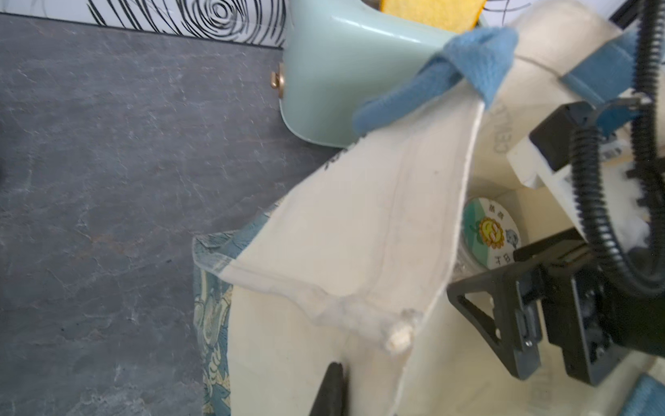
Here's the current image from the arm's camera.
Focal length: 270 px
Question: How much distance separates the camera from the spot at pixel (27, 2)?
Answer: 384 mm

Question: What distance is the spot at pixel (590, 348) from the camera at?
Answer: 138 mm

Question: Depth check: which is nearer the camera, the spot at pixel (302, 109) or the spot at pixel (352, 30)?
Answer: the spot at pixel (352, 30)

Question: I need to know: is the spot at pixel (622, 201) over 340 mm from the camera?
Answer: no

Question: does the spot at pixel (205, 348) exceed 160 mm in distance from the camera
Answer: yes

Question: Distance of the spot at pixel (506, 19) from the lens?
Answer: 510 mm

